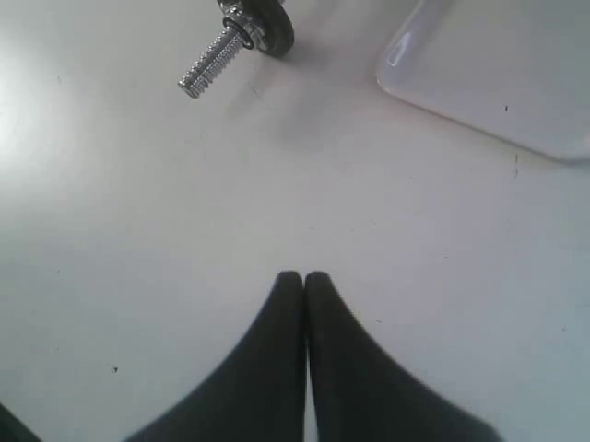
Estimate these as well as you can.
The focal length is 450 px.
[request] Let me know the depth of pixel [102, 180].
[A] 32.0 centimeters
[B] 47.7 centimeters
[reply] B
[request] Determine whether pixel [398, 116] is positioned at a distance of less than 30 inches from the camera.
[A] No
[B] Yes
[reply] B
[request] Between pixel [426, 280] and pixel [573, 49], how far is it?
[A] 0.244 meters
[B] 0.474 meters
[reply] A
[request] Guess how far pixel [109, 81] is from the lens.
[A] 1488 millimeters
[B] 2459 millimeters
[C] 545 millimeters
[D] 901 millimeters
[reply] C
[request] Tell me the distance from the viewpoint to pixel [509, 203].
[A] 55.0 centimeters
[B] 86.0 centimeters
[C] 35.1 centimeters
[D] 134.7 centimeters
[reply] C
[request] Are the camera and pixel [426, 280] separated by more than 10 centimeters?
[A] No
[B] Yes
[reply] B
